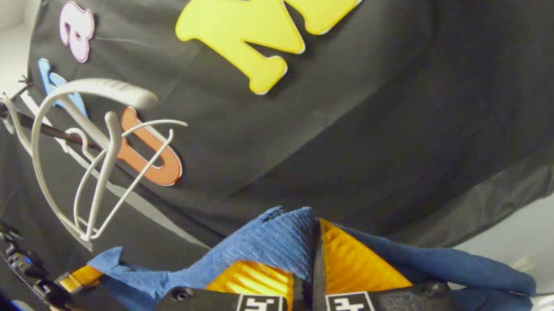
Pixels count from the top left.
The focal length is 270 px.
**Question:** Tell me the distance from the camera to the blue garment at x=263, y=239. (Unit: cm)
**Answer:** 12 cm.

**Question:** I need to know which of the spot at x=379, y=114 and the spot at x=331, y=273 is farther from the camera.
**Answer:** The spot at x=379, y=114.

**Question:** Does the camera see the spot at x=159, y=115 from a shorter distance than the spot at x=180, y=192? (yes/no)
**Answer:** Yes.

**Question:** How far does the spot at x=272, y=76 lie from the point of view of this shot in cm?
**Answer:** 52 cm.

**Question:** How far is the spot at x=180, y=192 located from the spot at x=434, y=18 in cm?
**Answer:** 91 cm.

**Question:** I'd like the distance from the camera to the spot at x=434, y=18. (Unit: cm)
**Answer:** 37 cm.

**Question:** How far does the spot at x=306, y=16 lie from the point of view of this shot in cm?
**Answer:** 41 cm.

